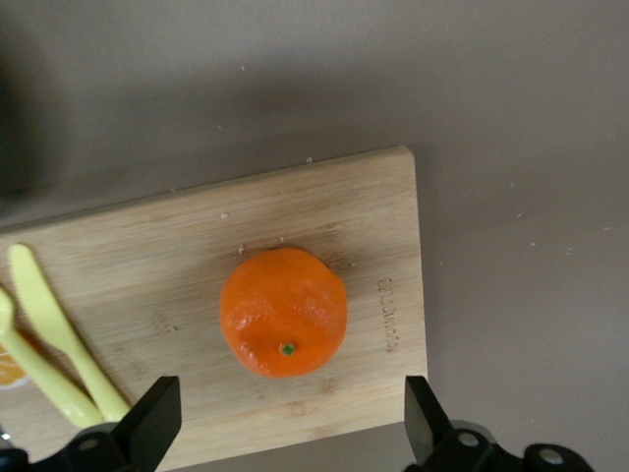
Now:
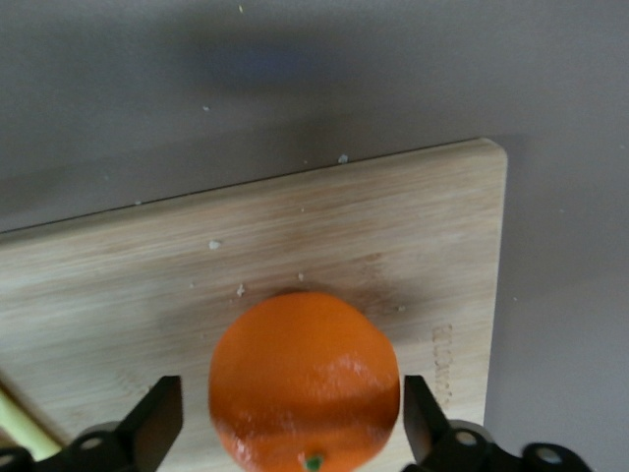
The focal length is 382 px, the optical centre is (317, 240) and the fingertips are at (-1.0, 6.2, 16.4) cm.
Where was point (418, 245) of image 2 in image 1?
[360, 217]
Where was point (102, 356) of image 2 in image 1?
[143, 300]
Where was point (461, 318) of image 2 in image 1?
[397, 273]
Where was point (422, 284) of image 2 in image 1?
[366, 246]
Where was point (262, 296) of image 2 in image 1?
[256, 254]
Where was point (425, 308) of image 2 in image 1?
[370, 264]
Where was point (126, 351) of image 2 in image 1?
[159, 297]
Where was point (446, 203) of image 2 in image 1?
[376, 187]
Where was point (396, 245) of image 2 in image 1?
[345, 216]
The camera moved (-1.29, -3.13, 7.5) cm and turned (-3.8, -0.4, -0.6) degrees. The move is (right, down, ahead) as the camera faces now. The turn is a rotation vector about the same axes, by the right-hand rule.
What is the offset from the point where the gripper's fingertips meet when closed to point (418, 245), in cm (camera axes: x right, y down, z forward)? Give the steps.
Same point in image 1: (360, 217)
Lens distortion: small
Without the rotation = (360, 217) rotated by (3.8, 0.4, 0.6) degrees = (363, 192)
Disparity in x = 363 − 418 = -55 px
Pixels from centre = 363 − 317 = 46 px
Depth = (focal length × move right − pixels from centre × move ahead) / disparity = (382 × (-1.29) − 46 × 7.5) / (-55) = (-492.78 − 345) / (-55) = -837.78 / (-55) = 15.2 cm
Right of the camera = (x − centre x) × depth / focal length = (418 − 317) × 15.2 / 382 = 4.0 cm
Down from the camera = (y − centre y) × depth / focal length = (245 − 240) × 15.2 / 382 = 0.2 cm
Offset = (right, down, depth) − fingertips = (4.0, 0.2, 15.2) − (-1.0, 6.2, 16.4) = (5.0, -6.0, -1.2) cm
Would the fingertips close on that exact spot? no
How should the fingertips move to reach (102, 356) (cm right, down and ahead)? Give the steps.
Same point in image 1: (143, 300)
Lens distortion: small
Without the rotation = (143, 300) rotated by (3.8, 0.4, 0.6) degrees = (147, 272)
Disparity in y = 272 − 356 = -84 px
Pixels from centre = 272 − 240 = 32 px
Depth = (focal length × move down − pixels from centre × move ahead) / disparity = (382 × (-3.13) − 32 × 7.5) / (-84) = (-1195.66 − 240) / (-84) = -1435.66 / (-84) = 17.1 cm
Right of the camera = (x − centre x) × depth / focal length = (102 − 317) × 17.1 / 382 = -9.6 cm
Down from the camera = (y − centre y) × depth / focal length = (356 − 240) × 17.1 / 382 = 5.2 cm
Offset = (right, down, depth) − fingertips = (-9.6, 5.2, 17.1) − (-1.0, 6.2, 16.4) = (-8.6, -1.0, 0.7) cm
Would the fingertips close on that exact spot? no
